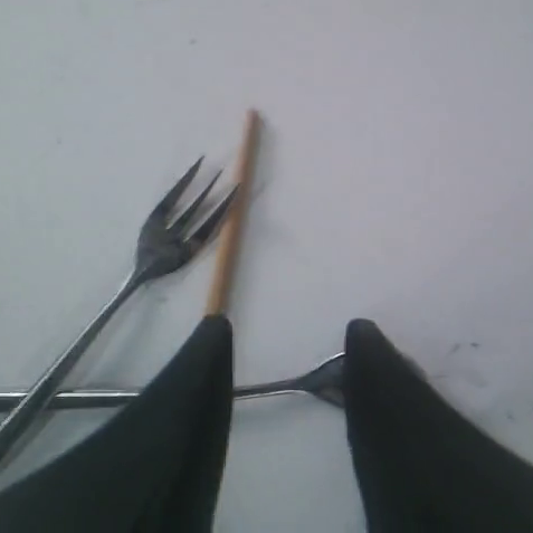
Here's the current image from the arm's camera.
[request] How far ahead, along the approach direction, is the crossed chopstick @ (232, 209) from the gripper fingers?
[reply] The crossed chopstick @ (232, 209) is 0.115 meters ahead.
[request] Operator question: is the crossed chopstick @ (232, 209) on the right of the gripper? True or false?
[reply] false
